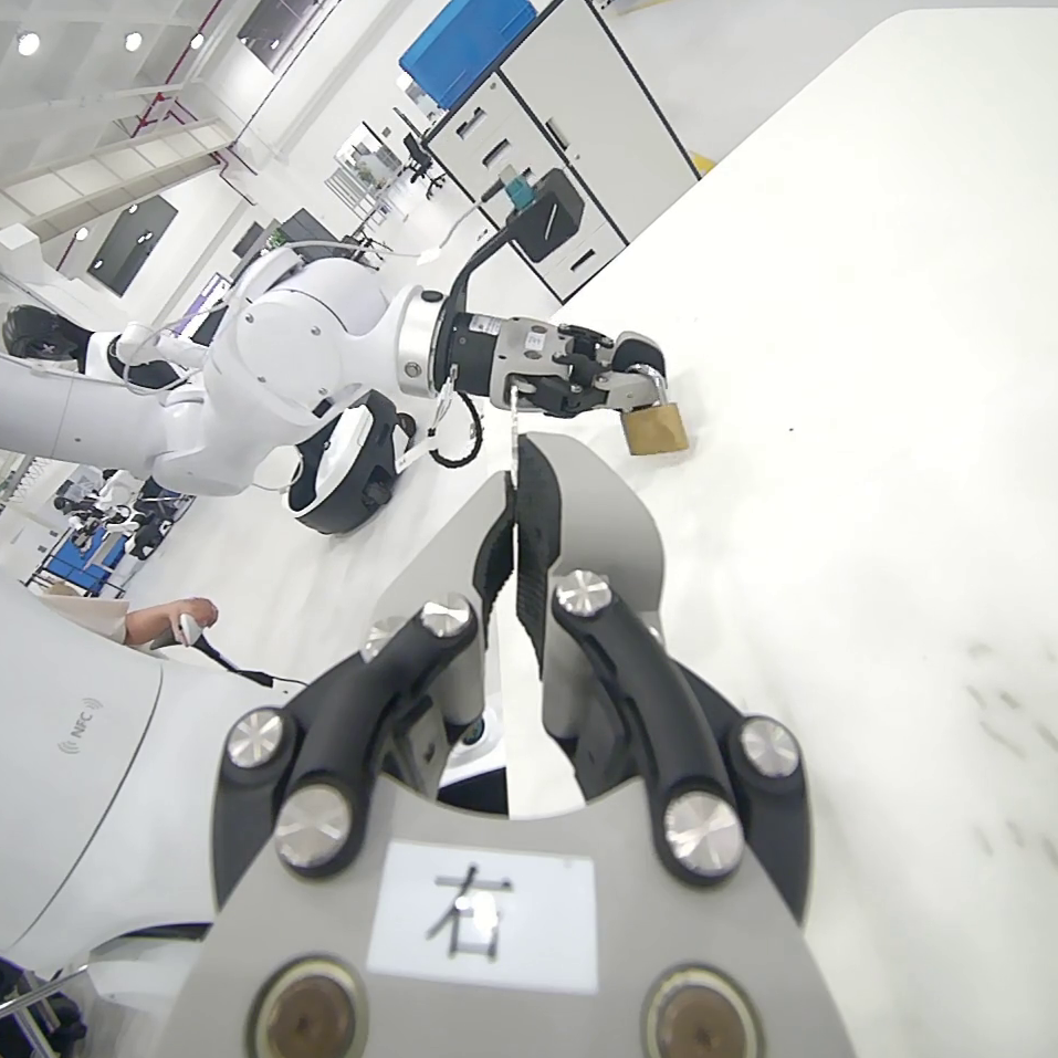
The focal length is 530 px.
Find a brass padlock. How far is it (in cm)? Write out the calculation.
Pixel: (657, 428)
Edge pixels: (621, 418), (675, 405)
Span in pixels = √((675 − 621)² + (418 − 405)²) = 56 px
True span ≈ 3.7 cm
Depth = focal length × true span ÷ span in pixels = 530 × 3.7 ÷ 56 = 35.0 cm
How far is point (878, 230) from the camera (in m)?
0.349
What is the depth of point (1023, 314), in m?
0.246
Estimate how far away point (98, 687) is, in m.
0.375
